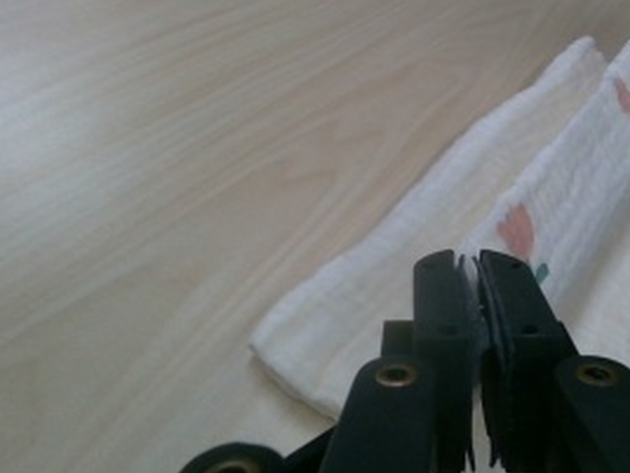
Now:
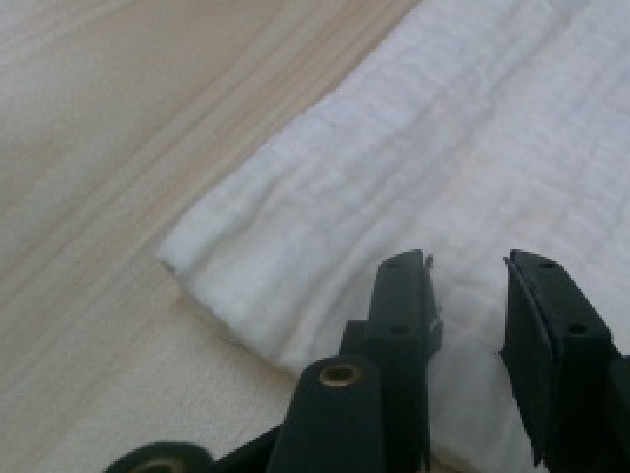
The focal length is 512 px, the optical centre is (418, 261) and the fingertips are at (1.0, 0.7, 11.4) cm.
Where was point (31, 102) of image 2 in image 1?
[178, 252]
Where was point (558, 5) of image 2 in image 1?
[509, 162]
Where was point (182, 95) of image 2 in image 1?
[269, 244]
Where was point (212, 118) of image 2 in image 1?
[289, 260]
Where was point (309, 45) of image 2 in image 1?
[352, 207]
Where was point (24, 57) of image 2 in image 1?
[174, 222]
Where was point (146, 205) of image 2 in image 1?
[248, 318]
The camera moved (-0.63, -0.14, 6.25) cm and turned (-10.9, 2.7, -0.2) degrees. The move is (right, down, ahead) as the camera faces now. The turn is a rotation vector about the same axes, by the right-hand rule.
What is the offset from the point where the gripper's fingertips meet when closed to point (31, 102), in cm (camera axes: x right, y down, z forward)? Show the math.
Match in image 1: (178, 252)
Lens distortion: small
Without the rotation = (178, 252) rotated by (10.9, -2.7, 0.2) degrees = (142, 151)
Parallax in x = 142 - 31 = 111 px
Pixels from centre = 142 - 418 = -276 px
Depth = (focal length * move right - pixels from centre * move ahead) / parallax = (512 * (-0.63) - (-276) * 6.25) / 111 = (-322.56 - (-1725)) / 111 = 1402.44 / 111 = 12.6 cm
Right of the camera = (x - centre x) * depth / focal length = (31 - 418) * 12.6 / 512 = -9.5 cm
Down from the camera = (y - centre y) * depth / focal length = (102 - 261) * 12.6 / 512 = -3.9 cm
Offset = (right, down, depth) - fingertips = (-9.5, -3.9, 12.6) - (1.0, 0.7, 11.4) = (-10.5, -4.6, 1.2) cm
Would closing now pinch that exact spot? no
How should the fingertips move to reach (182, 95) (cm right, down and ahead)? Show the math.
Match in image 1: (269, 244)
Lens distortion: small
Without the rotation = (269, 244) rotated by (10.9, -2.7, 0.2) degrees = (238, 143)
Parallax in x = 238 - 182 = 56 px
Pixels from centre = 238 - 418 = -180 px
Depth = (focal length * move right - pixels from centre * move ahead) / parallax = (512 * (-0.63) - (-180) * 6.25) / 56 = (-322.56 - (-1125)) / 56 = 802.44 / 56 = 14.3 cm
Right of the camera = (x - centre x) * depth / focal length = (182 - 418) * 14.3 / 512 = -6.6 cm
Down from the camera = (y - centre y) * depth / focal length = (95 - 261) * 14.3 / 512 = -4.6 cm
Offset = (right, down, depth) - fingertips = (-6.6, -4.6, 14.3) - (1.0, 0.7, 11.4) = (-7.6, -5.3, 2.9) cm
Would closing now pinch that exact spot? no
